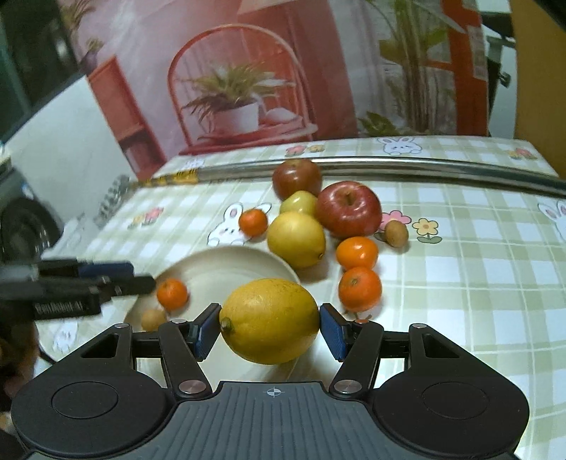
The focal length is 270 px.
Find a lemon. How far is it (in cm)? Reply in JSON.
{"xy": [268, 318], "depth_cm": 12.6}
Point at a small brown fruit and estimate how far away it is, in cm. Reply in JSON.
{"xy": [396, 234], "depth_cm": 24.8}
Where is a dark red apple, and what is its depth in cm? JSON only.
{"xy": [348, 208], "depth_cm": 25.1}
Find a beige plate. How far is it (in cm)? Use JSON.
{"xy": [211, 274], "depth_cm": 29.7}
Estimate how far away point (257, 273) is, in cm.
27.5
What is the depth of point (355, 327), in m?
0.101
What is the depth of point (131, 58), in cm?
59.0
